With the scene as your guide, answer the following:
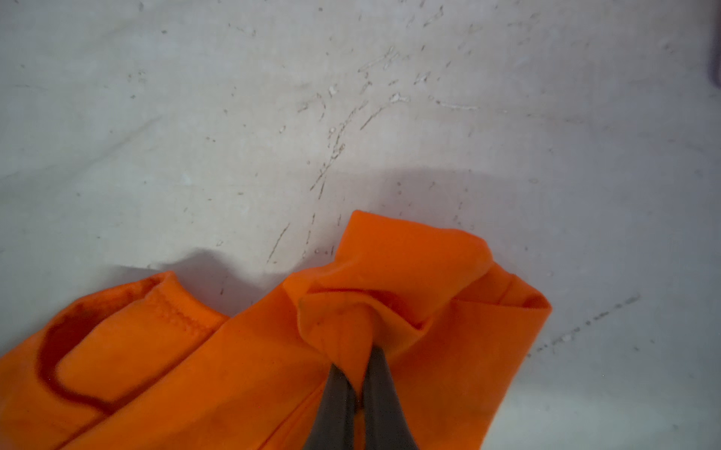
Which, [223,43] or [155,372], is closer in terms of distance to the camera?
[155,372]

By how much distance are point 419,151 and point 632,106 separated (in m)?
0.097

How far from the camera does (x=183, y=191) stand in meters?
0.122

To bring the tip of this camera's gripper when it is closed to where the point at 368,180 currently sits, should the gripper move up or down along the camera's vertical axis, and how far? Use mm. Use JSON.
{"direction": "up", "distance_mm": 68}

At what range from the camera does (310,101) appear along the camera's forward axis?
0.396ft

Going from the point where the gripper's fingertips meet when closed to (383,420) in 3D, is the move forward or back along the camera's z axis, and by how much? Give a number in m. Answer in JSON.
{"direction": "back", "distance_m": 0.032}

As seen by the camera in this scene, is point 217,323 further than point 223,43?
No

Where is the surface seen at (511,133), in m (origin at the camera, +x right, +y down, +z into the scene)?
(0.071, -0.037, 0.116)

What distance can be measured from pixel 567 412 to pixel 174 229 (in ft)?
0.642

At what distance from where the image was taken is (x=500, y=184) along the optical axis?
4.54 inches

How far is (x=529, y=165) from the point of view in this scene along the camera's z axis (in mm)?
115

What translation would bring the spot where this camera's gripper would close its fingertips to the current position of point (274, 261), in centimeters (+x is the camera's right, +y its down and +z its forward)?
(-3.9, -3.2, 2.3)

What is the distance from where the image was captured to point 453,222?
11.6cm

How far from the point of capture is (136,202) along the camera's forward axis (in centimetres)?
12.3

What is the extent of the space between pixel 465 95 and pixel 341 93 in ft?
0.190

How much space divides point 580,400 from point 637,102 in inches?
4.99

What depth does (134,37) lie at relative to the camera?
0.126 meters

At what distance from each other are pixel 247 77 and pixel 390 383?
135mm

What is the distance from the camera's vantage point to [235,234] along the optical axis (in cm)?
12.0

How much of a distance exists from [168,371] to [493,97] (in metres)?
0.175

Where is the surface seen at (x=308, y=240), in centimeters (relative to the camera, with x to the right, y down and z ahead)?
(-2.2, 0.9, 11.8)

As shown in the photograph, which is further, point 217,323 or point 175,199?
point 175,199

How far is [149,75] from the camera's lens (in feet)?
0.411

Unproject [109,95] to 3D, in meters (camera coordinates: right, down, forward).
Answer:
(-0.123, -0.058, 0.126)

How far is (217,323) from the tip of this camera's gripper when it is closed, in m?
0.058
